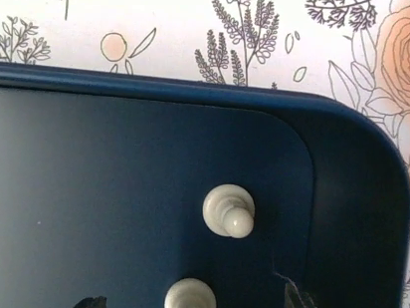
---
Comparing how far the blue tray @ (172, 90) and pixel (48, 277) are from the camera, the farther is pixel (48, 277).
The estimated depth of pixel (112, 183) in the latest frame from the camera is 13.0 cm.
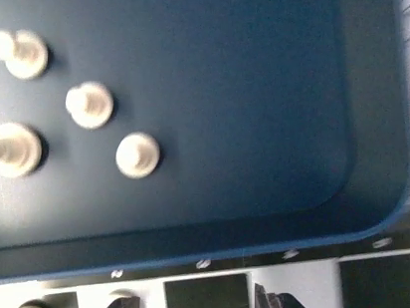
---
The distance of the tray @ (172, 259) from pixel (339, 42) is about 10.6 cm.
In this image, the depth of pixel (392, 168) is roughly 12.5 cm.
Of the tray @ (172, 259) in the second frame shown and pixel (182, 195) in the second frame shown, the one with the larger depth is pixel (182, 195) in the second frame shown.
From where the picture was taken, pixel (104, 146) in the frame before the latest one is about 12.9 cm away.
